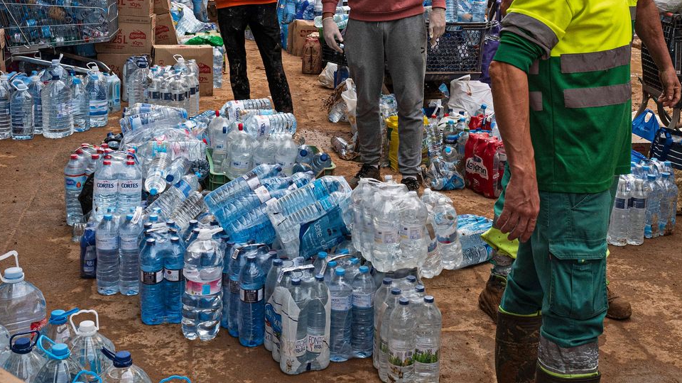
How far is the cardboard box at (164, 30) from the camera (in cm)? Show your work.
Endpoints: (166, 12), (166, 44)
True size ≈ 35.2 cm
Apparent size = 44 - 12 = 32 px
Focal length ≈ 890 px
Depth = focal length * true size / apparent size = 890 * 35.2 / 32 = 979.0 cm
